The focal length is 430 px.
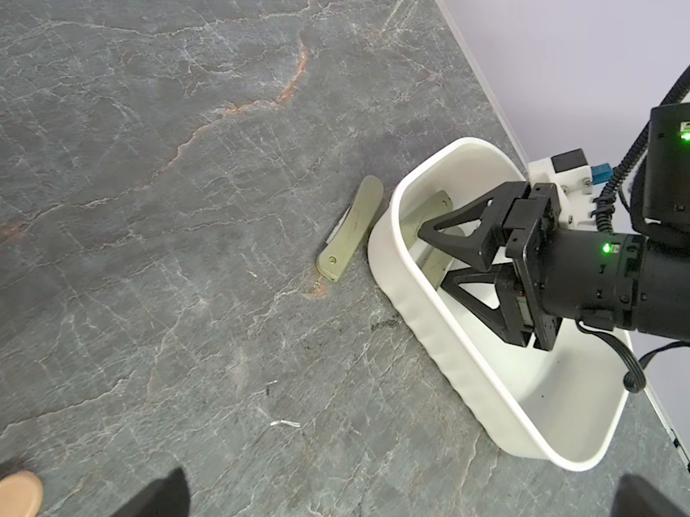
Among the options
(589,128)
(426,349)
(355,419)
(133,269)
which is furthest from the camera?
(589,128)

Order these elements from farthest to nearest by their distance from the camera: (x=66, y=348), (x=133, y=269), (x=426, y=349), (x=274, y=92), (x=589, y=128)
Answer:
(x=589, y=128) → (x=274, y=92) → (x=426, y=349) → (x=133, y=269) → (x=66, y=348)

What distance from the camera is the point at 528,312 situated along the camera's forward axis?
0.816 feet

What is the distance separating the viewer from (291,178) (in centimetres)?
35.6

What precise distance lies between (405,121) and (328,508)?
327 mm

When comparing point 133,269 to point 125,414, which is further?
point 133,269

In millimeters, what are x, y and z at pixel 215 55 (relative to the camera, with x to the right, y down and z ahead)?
(-103, -154, 365)

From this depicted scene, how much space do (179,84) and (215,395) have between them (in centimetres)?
21.7

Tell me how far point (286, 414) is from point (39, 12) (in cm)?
30.5

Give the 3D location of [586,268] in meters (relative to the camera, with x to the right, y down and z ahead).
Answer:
(0.133, 0.005, 0.227)

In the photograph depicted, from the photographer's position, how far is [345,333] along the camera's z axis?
32.8 cm

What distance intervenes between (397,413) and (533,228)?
16.4 cm

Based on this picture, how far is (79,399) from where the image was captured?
0.250m

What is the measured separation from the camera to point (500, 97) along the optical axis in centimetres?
57.0

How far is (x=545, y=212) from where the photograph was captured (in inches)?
9.73

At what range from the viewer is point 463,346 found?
0.298 meters

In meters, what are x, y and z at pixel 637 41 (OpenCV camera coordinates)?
(0.312, -0.216, 0.434)

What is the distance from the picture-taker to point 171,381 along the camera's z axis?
27.1cm

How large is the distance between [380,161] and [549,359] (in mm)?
242

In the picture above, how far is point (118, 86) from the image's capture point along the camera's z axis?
0.322 meters

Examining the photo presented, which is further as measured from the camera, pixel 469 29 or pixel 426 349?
pixel 469 29

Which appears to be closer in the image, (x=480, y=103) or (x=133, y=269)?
(x=133, y=269)
